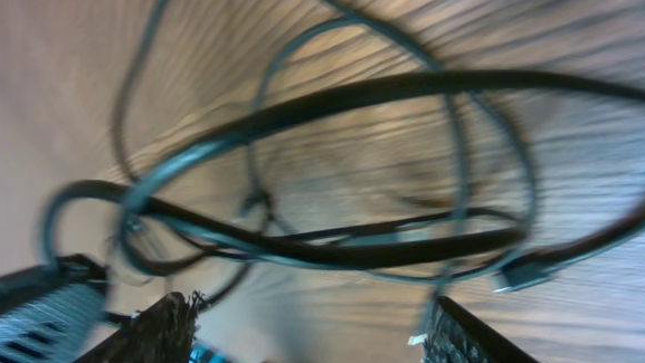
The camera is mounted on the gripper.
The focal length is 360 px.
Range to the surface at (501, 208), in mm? 163 mm
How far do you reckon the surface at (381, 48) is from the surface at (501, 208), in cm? 8.9 cm
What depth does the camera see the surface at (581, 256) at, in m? 0.152 m
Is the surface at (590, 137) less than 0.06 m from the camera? no
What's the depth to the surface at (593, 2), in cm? 10.8 cm
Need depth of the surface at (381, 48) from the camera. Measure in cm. 15.8 cm
